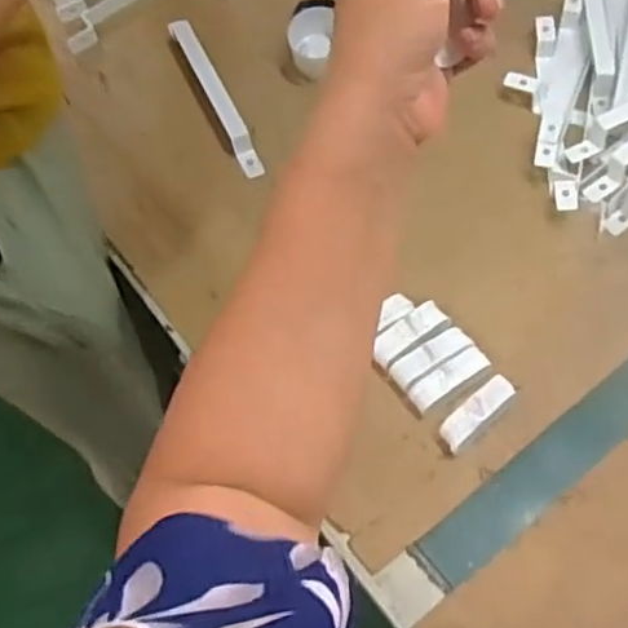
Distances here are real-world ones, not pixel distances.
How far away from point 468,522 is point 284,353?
0.385 meters

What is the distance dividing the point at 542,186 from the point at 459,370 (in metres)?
0.242

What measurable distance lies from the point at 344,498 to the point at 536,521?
16.2 cm

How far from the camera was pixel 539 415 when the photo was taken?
0.701 m

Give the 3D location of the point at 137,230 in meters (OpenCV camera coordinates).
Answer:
(-0.175, -0.086, 0.836)

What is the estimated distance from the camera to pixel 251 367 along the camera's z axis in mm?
351

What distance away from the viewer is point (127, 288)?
2.784 ft

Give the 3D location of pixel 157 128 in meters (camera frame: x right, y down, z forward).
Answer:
(-0.189, -0.229, 1.008)

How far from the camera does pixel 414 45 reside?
33.8cm

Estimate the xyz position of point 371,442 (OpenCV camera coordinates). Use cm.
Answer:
(5.3, 11.2, 71.2)

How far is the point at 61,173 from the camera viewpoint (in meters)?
0.762

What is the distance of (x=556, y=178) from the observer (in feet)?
2.658

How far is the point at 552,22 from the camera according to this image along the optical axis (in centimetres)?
89.4

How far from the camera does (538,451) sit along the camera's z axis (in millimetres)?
695

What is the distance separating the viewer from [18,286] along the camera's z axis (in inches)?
27.27

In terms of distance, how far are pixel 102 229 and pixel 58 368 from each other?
0.480 feet

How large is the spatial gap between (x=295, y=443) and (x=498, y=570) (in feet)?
1.197
